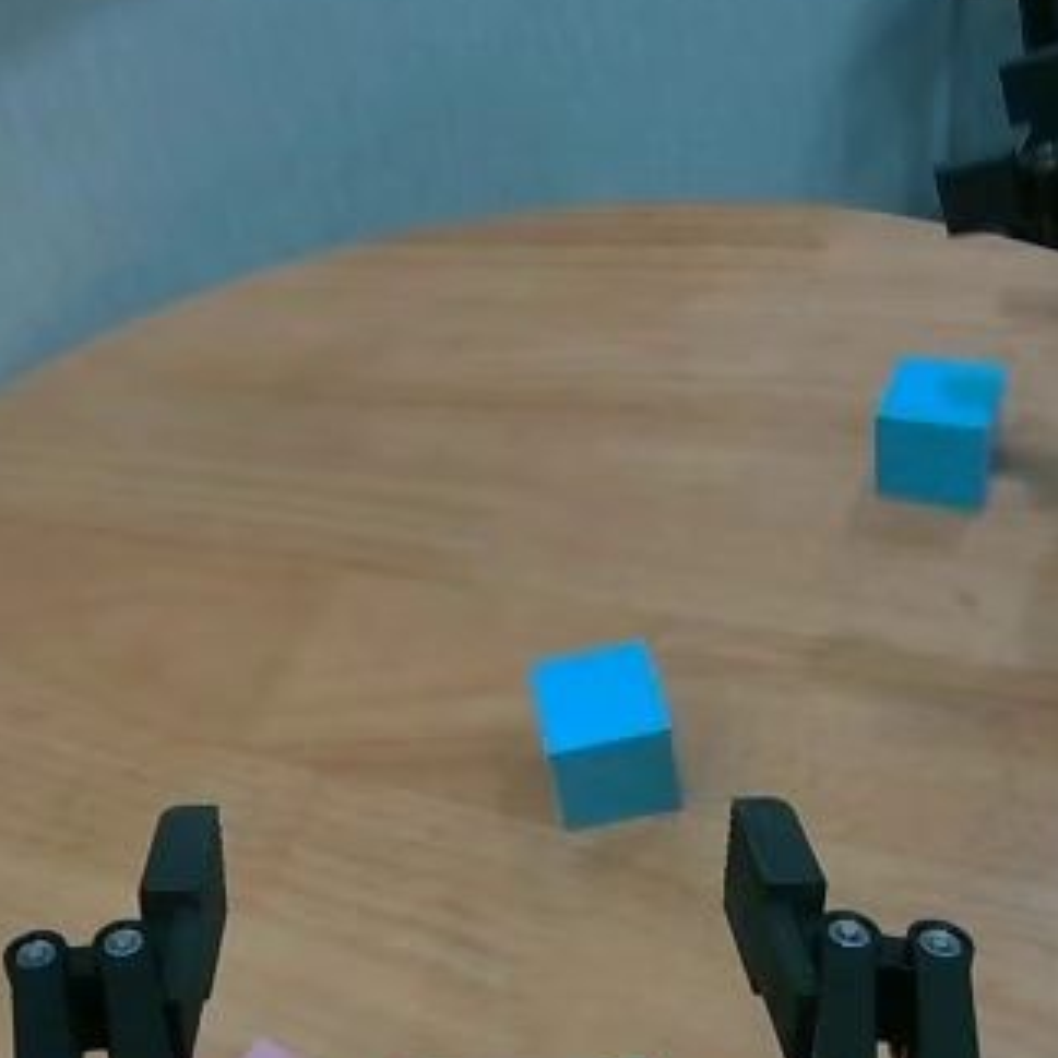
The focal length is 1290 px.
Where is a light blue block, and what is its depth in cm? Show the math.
Position in the image: (594, 696)
Endpoints: (590, 649), (622, 816)
Apparent span = sqrt((622 - 590)^2 + (816 - 649)^2) = 170 px
Real span: about 4.1 cm
Distance from the camera = focal length * real span / apparent span = 1290 * 4.1 / 170 = 31.1 cm
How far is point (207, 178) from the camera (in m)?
0.631
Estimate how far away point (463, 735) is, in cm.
35.0
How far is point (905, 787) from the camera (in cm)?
30.5
